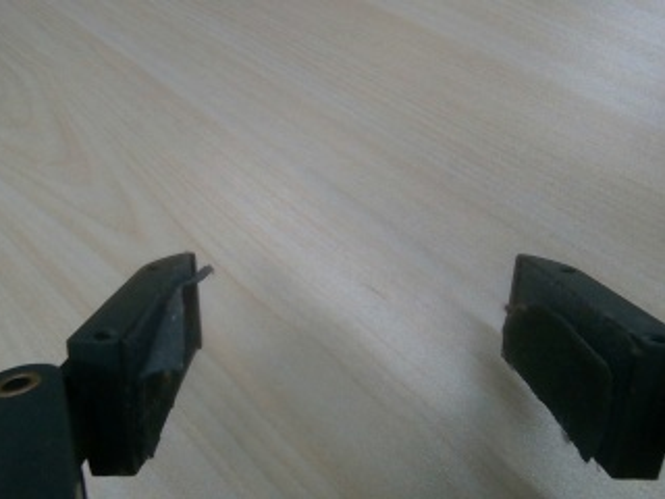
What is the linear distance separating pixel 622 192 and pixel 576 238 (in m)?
0.02

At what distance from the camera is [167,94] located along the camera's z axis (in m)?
0.17

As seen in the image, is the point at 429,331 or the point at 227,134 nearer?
the point at 429,331

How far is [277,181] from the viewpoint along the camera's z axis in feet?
0.49

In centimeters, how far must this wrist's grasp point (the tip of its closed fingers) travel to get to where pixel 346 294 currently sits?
1.9

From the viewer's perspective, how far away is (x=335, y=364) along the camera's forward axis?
0.12m

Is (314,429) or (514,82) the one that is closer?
(314,429)

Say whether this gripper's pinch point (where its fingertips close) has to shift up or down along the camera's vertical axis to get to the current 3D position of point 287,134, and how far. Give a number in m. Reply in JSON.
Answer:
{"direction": "up", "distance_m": 0.047}

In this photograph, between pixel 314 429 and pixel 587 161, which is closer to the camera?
pixel 314 429

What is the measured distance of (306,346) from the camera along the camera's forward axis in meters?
0.12

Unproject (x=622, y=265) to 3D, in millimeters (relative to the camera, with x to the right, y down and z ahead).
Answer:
(79, 4, 127)

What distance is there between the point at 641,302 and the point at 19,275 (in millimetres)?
185

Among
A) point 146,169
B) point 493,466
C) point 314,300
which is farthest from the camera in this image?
point 146,169

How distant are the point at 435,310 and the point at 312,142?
0.232ft

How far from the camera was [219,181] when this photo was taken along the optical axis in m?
0.15

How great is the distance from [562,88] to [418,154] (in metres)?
0.06

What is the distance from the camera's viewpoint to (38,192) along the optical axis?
15.7 cm

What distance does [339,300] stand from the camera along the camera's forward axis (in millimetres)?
129

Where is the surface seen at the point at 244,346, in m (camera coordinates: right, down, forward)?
(-0.025, 0.027, 0.126)

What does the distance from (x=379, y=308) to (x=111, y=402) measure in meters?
0.08

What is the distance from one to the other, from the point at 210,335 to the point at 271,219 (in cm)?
4.1

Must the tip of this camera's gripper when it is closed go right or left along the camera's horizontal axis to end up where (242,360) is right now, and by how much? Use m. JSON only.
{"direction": "left", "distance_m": 0.028}

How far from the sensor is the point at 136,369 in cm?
6.4

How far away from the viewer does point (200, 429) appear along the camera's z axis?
11.7 centimetres

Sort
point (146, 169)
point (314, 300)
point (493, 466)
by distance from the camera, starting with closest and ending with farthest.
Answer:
1. point (493, 466)
2. point (314, 300)
3. point (146, 169)

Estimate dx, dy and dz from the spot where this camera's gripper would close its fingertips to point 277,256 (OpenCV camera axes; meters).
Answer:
(-0.020, -0.004, 0.025)

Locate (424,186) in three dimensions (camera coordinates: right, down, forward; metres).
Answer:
(0.029, -0.020, 0.144)
